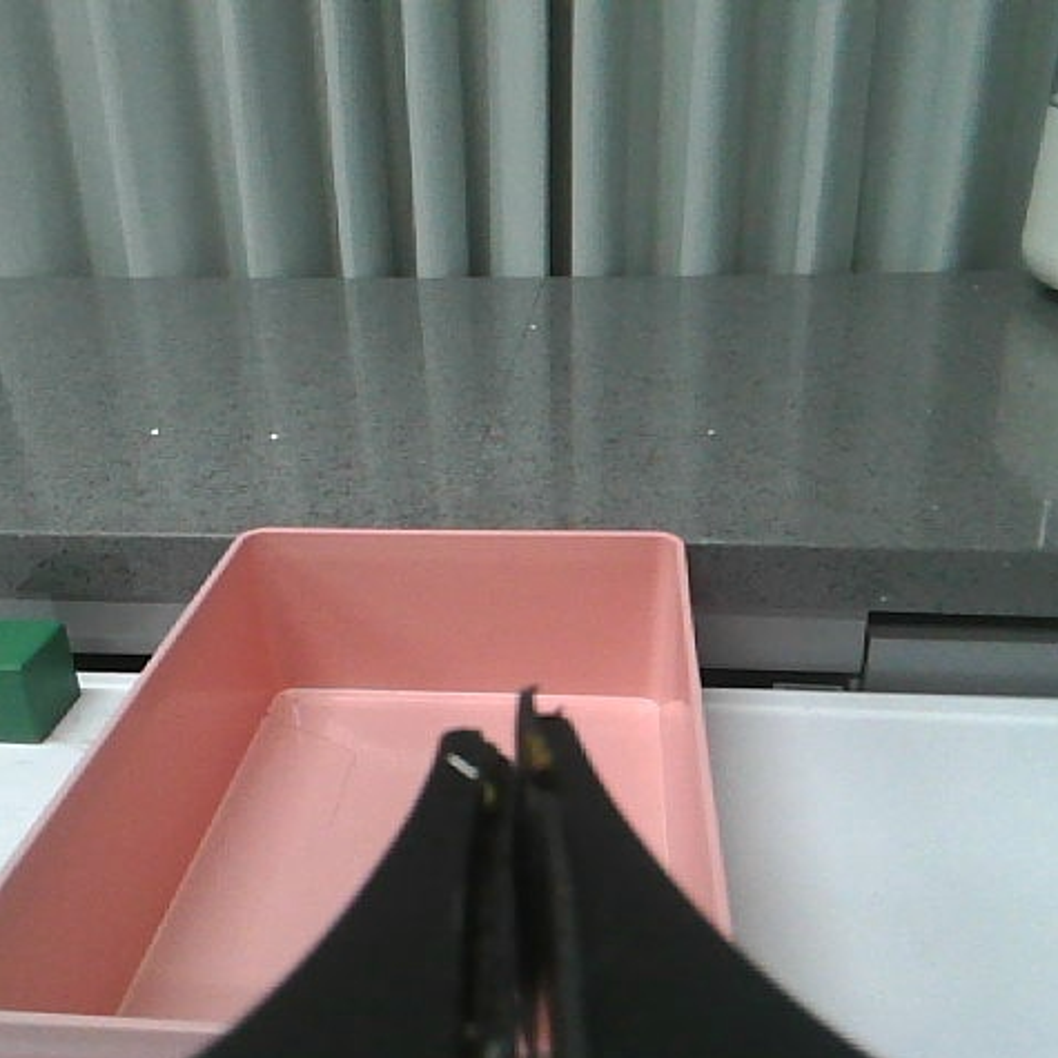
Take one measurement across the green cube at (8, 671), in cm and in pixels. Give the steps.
Actual size ≈ 6.6 cm
Endpoints: (8, 620), (8, 740)
Size in pixels = 740 − 620 = 120 px
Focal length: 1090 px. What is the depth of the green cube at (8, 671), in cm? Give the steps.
Depth = focal length × actual size / size in pixels = 1090 × 6.6 / 120 = 60.0 cm
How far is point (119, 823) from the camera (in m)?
0.440
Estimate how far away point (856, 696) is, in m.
0.615
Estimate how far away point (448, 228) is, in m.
1.186
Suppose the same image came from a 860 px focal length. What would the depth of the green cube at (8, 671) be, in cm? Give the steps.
Depth = focal length × actual size / size in pixels = 860 × 6.6 / 120 = 47.3 cm
